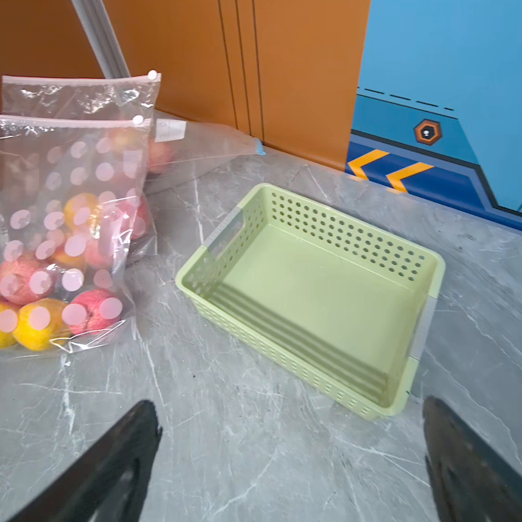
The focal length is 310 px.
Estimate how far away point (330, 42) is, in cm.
50.8
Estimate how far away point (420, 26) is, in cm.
43.9
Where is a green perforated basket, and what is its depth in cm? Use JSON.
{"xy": [320, 288], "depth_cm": 47.1}
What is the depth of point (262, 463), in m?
0.344
